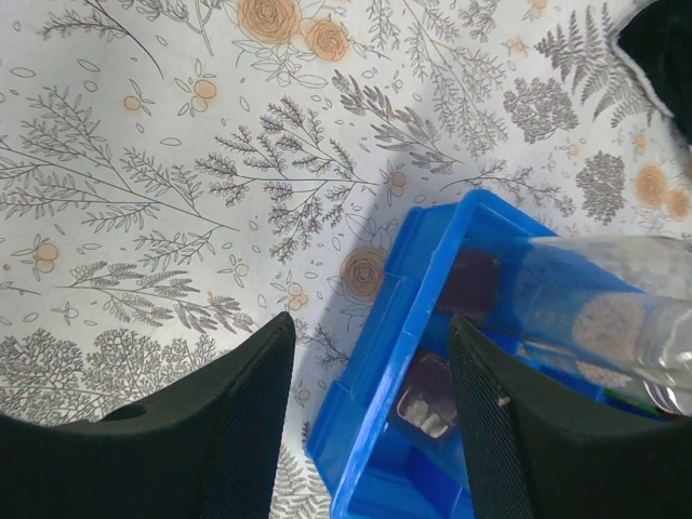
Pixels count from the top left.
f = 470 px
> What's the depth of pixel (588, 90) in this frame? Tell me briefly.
About 38.2 cm from the camera.
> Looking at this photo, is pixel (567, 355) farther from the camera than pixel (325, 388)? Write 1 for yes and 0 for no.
0
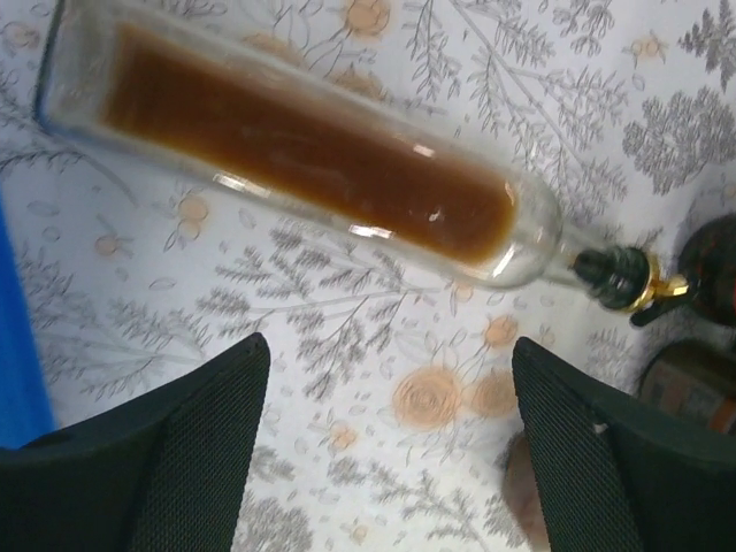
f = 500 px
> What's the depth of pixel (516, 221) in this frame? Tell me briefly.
About 25.5 cm from the camera.
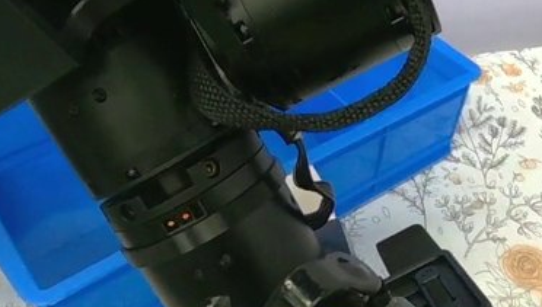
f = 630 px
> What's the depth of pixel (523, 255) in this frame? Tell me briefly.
About 44.9 cm from the camera.
